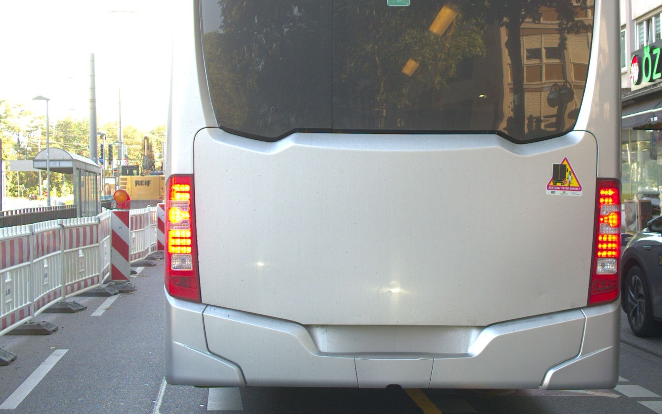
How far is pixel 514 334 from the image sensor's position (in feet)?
20.7

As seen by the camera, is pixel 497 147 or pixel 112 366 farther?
pixel 112 366

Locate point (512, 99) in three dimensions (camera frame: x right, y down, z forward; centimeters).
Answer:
(97, -54, 626)

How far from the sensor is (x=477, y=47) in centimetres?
621

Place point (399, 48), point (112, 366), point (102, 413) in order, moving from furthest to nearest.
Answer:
1. point (112, 366)
2. point (102, 413)
3. point (399, 48)

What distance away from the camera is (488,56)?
6.27 m

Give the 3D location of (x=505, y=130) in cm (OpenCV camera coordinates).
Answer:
(94, -38, 626)

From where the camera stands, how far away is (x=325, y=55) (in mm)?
6330

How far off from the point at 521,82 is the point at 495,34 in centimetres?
30

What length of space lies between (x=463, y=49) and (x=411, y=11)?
34 centimetres

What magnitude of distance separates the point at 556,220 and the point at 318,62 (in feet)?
4.98

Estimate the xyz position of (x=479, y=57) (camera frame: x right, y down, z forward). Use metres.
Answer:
(0.80, -0.77, 6.27)

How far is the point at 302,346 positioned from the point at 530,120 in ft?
5.56

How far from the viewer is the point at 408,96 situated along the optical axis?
6334mm

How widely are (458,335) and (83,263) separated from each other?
9.57 meters

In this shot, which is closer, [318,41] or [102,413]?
[318,41]

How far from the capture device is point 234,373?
633 centimetres

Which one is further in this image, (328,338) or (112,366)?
(112,366)

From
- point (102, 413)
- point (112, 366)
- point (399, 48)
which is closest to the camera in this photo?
point (399, 48)

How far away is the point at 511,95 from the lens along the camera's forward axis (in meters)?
6.24

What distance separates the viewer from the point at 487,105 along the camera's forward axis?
6.29m

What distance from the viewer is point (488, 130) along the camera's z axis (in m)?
6.25

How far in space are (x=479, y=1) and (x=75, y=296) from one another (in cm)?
938
